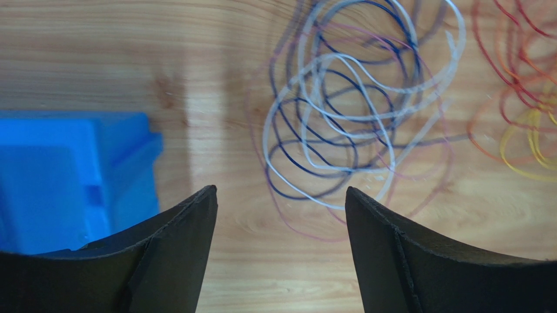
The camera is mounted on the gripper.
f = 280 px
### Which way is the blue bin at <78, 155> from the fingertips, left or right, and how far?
0.091 m left

